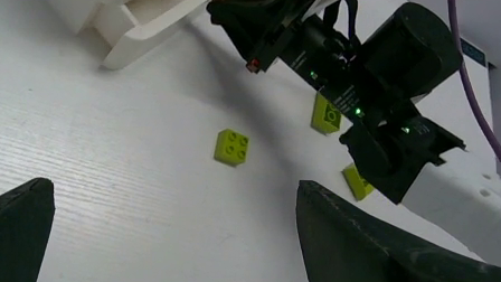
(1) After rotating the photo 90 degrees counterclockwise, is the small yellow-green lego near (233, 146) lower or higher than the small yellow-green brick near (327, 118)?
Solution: lower
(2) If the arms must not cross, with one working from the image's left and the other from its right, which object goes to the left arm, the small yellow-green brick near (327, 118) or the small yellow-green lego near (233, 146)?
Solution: the small yellow-green lego
